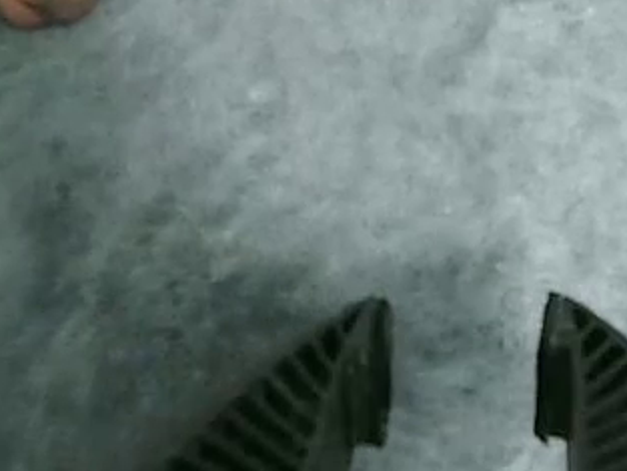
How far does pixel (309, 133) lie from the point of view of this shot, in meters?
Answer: roughly 0.148 m
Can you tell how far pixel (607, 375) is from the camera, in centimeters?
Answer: roughly 10.6 cm
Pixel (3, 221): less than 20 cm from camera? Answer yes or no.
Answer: yes
